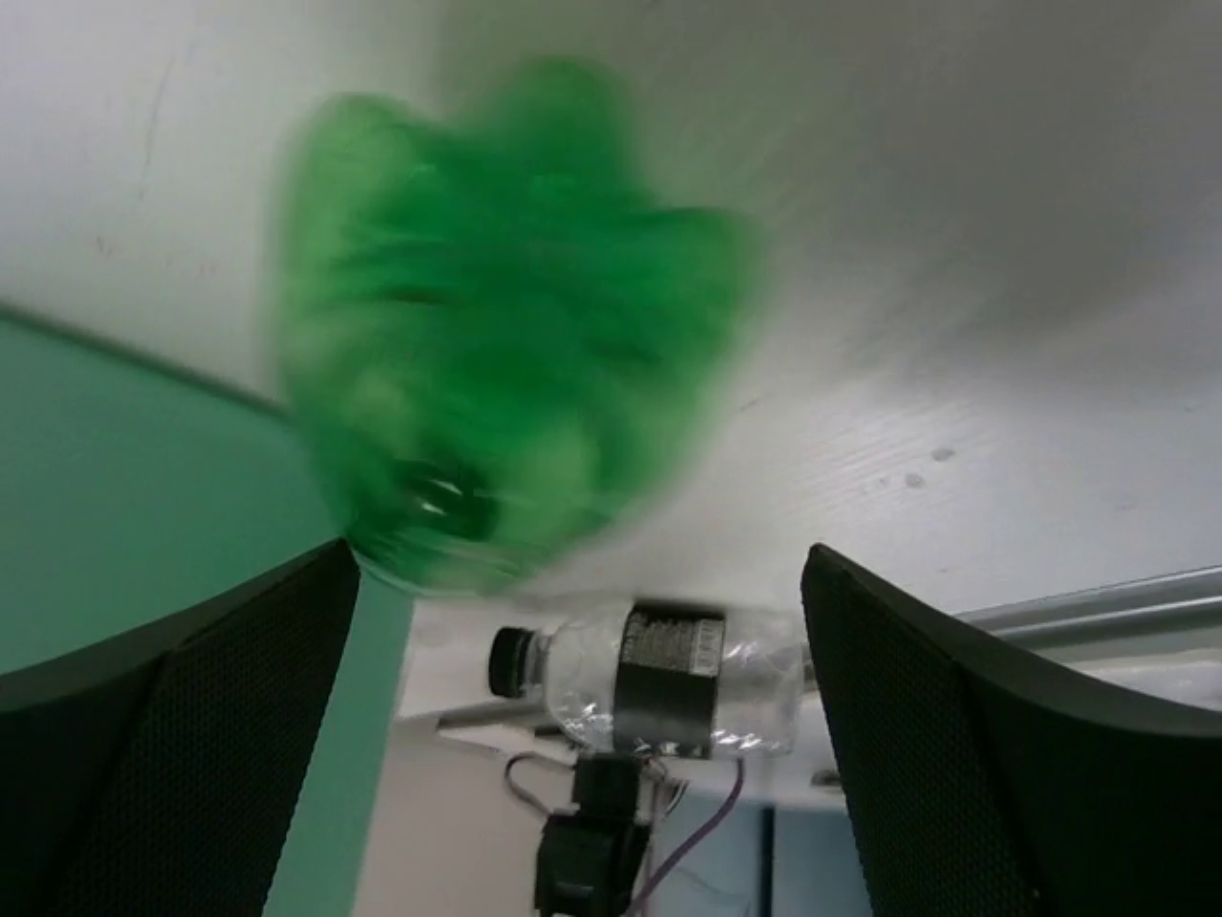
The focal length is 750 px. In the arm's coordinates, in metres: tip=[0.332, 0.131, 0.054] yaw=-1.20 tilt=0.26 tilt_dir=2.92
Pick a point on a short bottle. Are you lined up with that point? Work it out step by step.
Short bottle: at (638, 677)
Spot straight below the gripper: (615, 363)
Gap right in the picture ≈ 0.017 m
Gap up in the picture ≈ -0.172 m
Picture right, in the arm's axes = (cos(yaw), sin(yaw)) = (cos(-1.20), sin(-1.20)) = (0.362, -0.932)
Picture up, in the arm's axes = (-sin(yaw), cos(yaw)) = (0.932, 0.362)
Move = gap right · picture right + gap up · picture up = 0.017 · (0.362, -0.932) + (-0.172) · (0.932, 0.362) = (-0.154, -0.078) m
Goal = tip + move = (0.332, 0.131) + (-0.154, -0.078) = (0.178, 0.053) m
Length of the move = √((-0.154)² + (-0.078)²) = 0.173 m
Lined up (within 0.02 m)? 0.173 ≥ 0.02, so no
